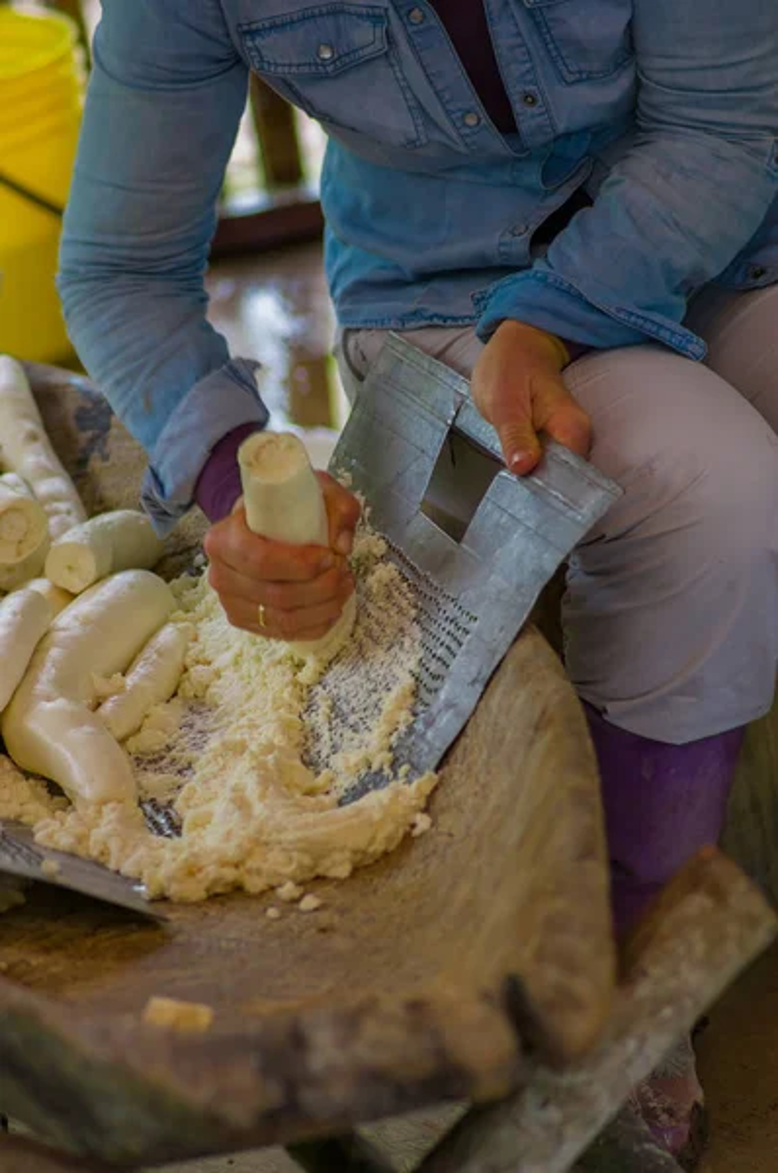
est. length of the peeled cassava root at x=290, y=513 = 14 centimetres
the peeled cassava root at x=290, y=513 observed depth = 145 centimetres
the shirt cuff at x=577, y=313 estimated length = 16 centimetres
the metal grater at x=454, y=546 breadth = 15 centimetres
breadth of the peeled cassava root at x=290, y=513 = 5 centimetres
